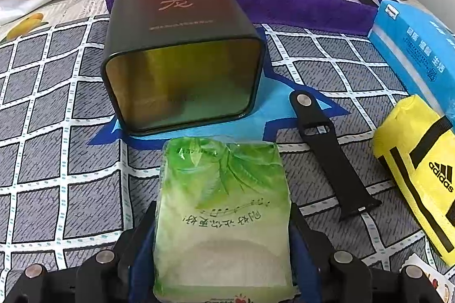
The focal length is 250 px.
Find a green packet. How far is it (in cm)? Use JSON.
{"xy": [222, 247], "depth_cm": 8.9}
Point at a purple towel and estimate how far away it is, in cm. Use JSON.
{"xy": [286, 1], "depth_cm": 20.5}
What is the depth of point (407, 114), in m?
0.125
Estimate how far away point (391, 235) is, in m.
0.114
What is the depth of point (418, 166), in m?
0.115
